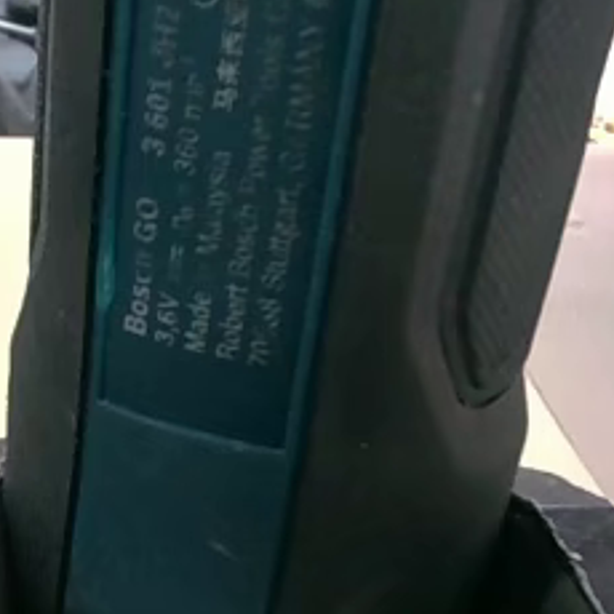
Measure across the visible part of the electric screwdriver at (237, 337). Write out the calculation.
True span: about 3.2 cm
Endpoints: (20, 322), (524, 358)
Span in the image = sqrt((524 - 20)^2 + (358 - 322)^2) = 505 px
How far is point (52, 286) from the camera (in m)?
0.065
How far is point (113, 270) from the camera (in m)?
0.063
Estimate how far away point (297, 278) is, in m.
0.059
